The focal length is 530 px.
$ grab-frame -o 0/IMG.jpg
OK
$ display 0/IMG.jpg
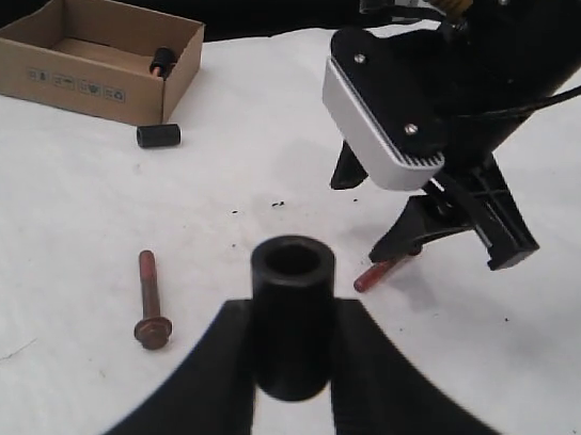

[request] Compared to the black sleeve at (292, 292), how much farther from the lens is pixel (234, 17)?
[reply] 0.57m.
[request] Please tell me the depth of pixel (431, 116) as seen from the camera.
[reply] 0.21m.
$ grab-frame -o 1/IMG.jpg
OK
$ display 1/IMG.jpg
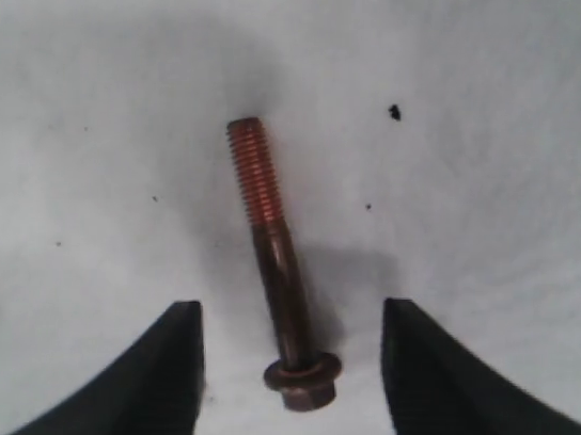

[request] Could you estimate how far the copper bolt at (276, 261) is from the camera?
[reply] 0.14m.
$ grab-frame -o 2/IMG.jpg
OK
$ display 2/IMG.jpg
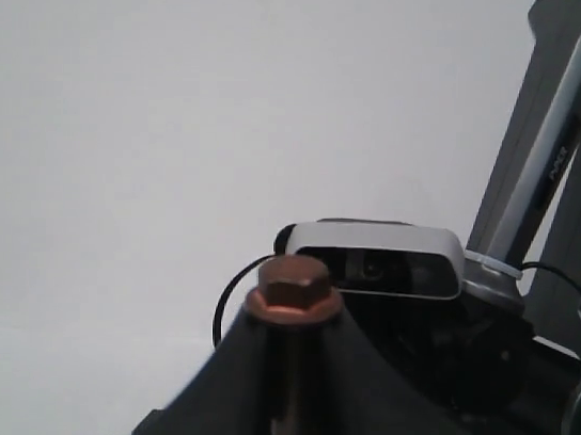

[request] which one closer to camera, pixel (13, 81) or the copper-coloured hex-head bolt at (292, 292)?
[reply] The copper-coloured hex-head bolt at (292, 292).
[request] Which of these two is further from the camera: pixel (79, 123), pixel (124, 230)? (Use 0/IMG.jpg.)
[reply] Pixel (79, 123).
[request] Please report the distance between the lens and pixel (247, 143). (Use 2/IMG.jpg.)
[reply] 0.67m.
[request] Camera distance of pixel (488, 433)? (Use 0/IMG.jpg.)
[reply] 0.07m.
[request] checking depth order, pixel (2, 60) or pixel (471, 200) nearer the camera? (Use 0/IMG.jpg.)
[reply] Pixel (471, 200).
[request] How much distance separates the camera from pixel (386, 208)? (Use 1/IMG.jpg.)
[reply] 0.14m.
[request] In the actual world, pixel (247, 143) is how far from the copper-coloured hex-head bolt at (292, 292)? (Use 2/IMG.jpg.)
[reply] 0.59m.
